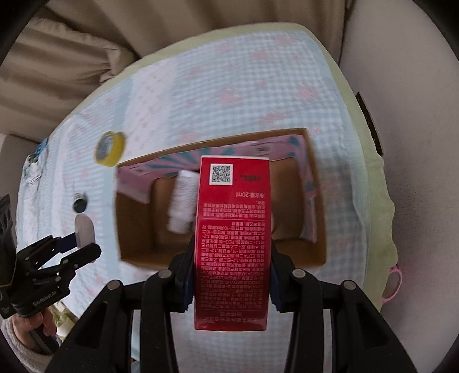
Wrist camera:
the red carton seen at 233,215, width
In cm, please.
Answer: around 4.1 cm
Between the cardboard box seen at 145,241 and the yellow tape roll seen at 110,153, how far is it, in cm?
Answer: around 25.4 cm
